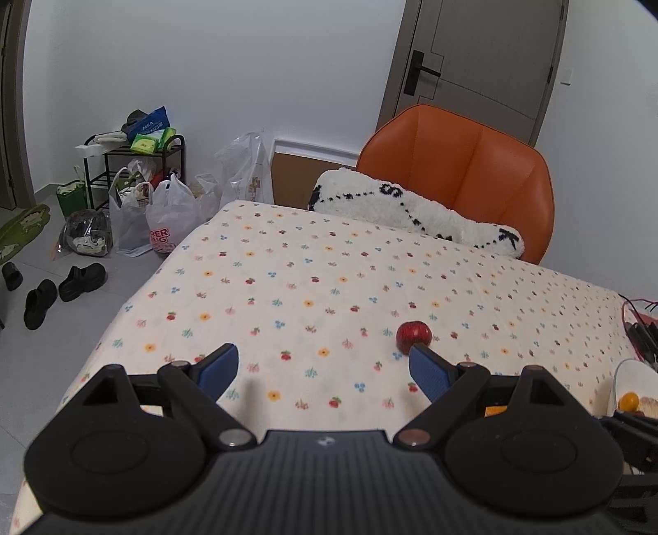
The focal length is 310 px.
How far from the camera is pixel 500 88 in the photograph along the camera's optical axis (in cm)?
117.1

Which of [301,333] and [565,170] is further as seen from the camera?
[565,170]

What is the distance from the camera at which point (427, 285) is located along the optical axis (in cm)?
29.3

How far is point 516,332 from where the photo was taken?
25.9 centimetres

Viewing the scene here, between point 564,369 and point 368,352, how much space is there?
0.696ft

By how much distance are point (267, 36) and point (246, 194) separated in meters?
0.822

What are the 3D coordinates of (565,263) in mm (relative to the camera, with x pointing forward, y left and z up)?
(1046, -1058, 53)

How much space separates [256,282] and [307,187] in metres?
1.332

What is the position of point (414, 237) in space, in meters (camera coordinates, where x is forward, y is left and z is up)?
(0.369, -0.111, 0.047)

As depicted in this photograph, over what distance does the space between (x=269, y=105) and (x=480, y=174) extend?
45.27 inches

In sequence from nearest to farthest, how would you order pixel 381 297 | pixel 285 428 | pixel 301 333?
pixel 285 428 → pixel 301 333 → pixel 381 297

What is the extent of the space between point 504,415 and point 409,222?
0.583 m

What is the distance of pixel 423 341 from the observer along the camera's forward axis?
20.9cm

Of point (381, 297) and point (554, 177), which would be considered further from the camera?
point (554, 177)

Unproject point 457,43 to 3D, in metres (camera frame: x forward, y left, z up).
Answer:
(1.064, -0.644, 1.128)

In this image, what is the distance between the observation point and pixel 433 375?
0.369 feet

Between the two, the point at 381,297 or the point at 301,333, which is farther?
the point at 381,297

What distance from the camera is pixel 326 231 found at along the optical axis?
0.341m

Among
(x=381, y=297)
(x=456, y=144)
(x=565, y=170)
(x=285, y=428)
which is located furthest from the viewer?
(x=565, y=170)

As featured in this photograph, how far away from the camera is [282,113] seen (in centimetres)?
138.2

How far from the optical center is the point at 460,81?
1.187 m

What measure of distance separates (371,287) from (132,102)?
1857 millimetres

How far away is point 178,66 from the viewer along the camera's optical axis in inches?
47.69
